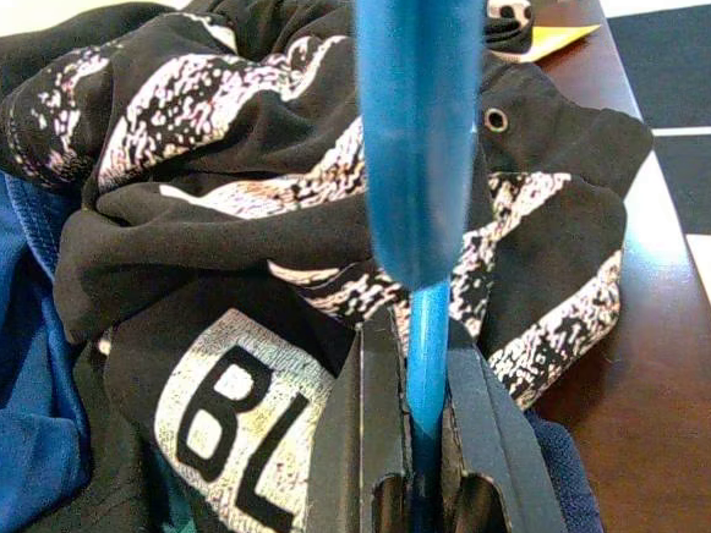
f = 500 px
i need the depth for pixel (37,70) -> About 7.9 in.
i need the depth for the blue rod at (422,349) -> About 2.9 in.
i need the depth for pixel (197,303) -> About 5.5 in.
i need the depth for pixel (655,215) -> About 9.0 in.
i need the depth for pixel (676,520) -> About 5.5 in.
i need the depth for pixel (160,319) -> About 5.6 in.
